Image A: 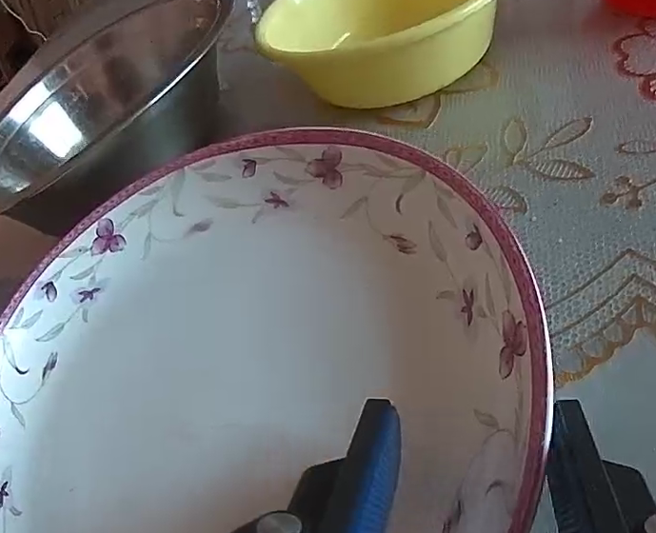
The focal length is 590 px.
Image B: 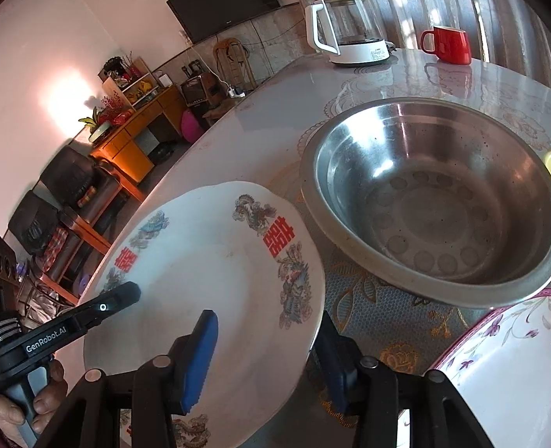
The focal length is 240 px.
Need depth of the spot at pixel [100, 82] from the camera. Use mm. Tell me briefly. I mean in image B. I'd say 1930 millimetres.
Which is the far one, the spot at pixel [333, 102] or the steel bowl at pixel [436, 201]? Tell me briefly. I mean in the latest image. The spot at pixel [333, 102] is the farther one.
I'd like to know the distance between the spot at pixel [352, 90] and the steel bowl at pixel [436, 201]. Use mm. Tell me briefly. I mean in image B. Roughly 259 millimetres.
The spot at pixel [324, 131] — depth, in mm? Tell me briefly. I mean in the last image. About 161 millimetres from the camera.
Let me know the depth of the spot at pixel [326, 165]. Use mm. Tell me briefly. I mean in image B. 147 millimetres, roughly.
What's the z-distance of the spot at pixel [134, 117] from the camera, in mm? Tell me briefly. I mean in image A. Roughly 212 millimetres.
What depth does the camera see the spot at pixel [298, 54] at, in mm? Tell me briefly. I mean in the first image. The depth is 213 millimetres.
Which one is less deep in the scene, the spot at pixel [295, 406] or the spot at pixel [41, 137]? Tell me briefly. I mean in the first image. Looks like the spot at pixel [295, 406].
